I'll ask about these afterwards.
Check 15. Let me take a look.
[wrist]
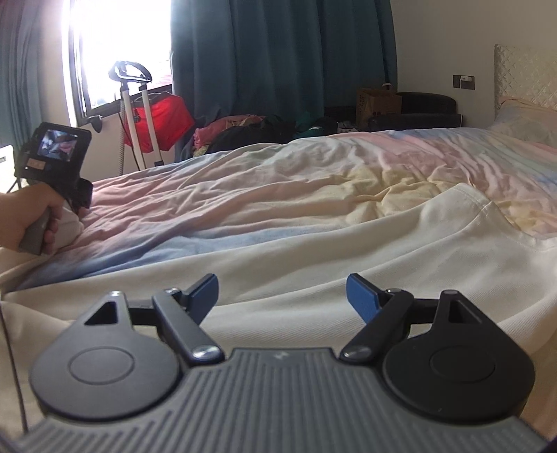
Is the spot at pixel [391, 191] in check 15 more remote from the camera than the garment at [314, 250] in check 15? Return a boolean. True
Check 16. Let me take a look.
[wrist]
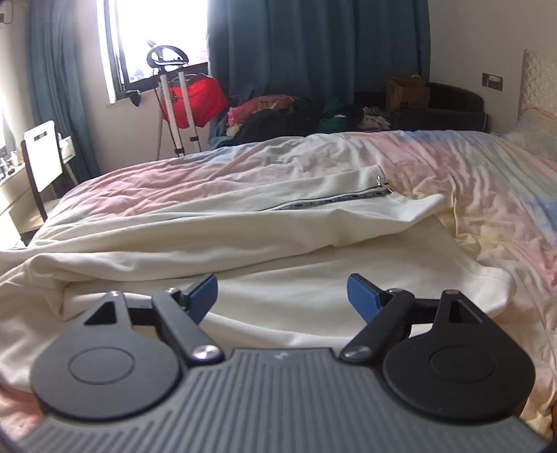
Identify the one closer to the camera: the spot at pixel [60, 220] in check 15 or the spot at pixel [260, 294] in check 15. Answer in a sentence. Of the two, the spot at pixel [60, 220] in check 15 and the spot at pixel [260, 294] in check 15, the one nearest the camera is the spot at pixel [260, 294] in check 15.
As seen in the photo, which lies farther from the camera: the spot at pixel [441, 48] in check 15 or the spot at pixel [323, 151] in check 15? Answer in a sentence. When the spot at pixel [441, 48] in check 15 and the spot at pixel [323, 151] in check 15 are compared by camera distance, the farther is the spot at pixel [441, 48] in check 15.
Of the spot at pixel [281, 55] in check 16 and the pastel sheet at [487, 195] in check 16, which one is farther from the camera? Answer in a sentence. Comparing how far the pastel sheet at [487, 195] in check 16 and the spot at pixel [281, 55] in check 16 are from the camera, the farther is the spot at pixel [281, 55] in check 16.
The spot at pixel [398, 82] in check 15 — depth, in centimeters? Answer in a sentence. The spot at pixel [398, 82] in check 15 lies at roughly 160.2cm from the camera.
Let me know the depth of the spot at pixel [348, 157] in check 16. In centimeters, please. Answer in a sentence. The camera is separated from the spot at pixel [348, 157] in check 16 by 61.6cm.
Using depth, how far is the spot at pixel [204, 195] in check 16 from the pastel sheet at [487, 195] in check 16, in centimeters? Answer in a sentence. The straight-line distance between the spot at pixel [204, 195] in check 16 and the pastel sheet at [487, 195] in check 16 is 62.8cm.
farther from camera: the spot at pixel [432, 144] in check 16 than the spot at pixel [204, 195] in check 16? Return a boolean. True
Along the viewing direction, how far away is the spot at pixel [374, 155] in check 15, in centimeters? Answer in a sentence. Looking through the camera, the spot at pixel [374, 155] in check 15 is about 52.0cm away.
